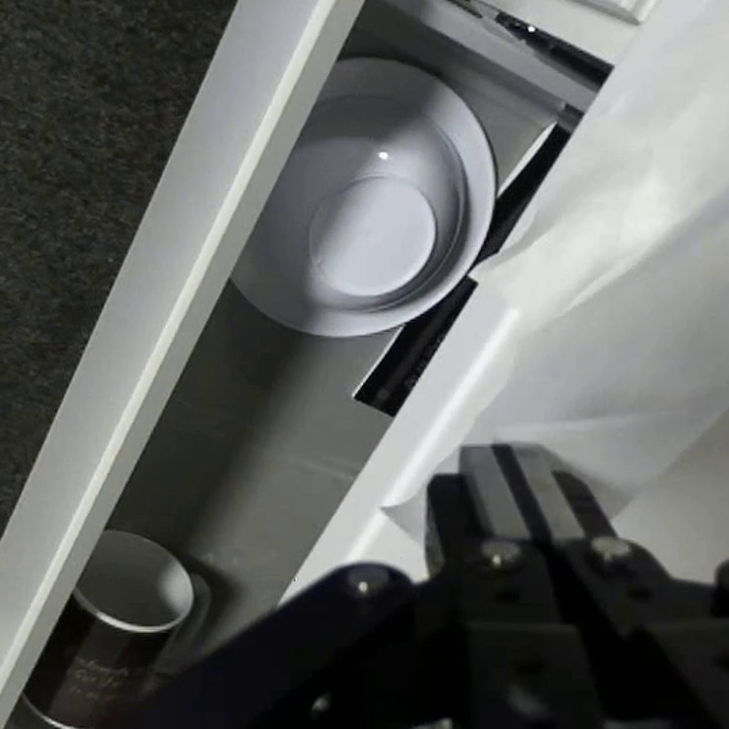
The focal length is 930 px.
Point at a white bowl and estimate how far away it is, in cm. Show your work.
Position in the image: (374, 229)
Endpoints: (318, 334), (443, 84)
Size in pixels = √((443 − 318)² + (334 − 84)²) = 280 px
Physical size ≈ 15.9 cm
Distance from the camera = focal length × physical size ÷ size in pixels = 930 × 15.9 ÷ 280 = 52.8 cm
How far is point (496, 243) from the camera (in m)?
0.530
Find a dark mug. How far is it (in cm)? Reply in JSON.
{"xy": [110, 628], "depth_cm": 56.2}
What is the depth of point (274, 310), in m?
0.550
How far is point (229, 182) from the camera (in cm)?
38.3
